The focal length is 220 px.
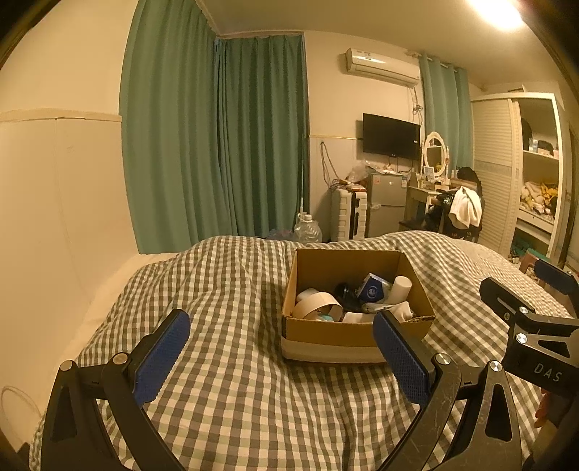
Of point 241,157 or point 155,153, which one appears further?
point 241,157

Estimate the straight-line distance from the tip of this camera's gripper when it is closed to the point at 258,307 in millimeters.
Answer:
226

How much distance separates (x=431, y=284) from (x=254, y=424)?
15.42 inches

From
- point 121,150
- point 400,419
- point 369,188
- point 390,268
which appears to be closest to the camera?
point 400,419

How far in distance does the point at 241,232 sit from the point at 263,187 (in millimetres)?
539

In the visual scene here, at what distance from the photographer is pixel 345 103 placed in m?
1.864

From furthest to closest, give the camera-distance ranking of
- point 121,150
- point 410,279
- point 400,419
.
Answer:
1. point 121,150
2. point 410,279
3. point 400,419

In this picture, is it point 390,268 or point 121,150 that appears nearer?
point 390,268

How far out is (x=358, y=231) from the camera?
193.4 centimetres

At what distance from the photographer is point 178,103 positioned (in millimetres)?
1073

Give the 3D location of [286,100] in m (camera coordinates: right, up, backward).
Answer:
(0.054, 1.482, -1.892)

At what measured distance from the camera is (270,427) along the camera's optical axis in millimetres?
163

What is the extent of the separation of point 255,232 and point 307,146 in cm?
107.2

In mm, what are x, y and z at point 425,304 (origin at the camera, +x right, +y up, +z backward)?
(210, -82, -268)

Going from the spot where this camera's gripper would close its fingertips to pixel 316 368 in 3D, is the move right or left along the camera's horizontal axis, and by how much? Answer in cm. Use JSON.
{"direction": "right", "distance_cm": 5.4}

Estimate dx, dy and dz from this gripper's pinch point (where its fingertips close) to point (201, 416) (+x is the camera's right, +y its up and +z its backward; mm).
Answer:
(-71, -115, -16)

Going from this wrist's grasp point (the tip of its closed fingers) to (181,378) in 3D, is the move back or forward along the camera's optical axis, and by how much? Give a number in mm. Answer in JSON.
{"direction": "forward", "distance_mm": 53}

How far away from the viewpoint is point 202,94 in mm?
1407

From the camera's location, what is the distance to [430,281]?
0.373 meters

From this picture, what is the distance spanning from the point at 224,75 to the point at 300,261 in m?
2.297

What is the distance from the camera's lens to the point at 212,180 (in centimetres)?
196.2

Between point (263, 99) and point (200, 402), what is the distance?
239.0 cm

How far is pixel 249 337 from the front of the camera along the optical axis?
11.04 inches

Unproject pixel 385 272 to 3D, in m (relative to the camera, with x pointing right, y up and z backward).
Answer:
(0.206, -0.048, -0.403)

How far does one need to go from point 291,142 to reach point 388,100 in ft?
3.965

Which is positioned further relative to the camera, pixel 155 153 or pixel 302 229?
pixel 302 229

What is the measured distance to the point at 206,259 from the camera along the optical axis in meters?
0.441
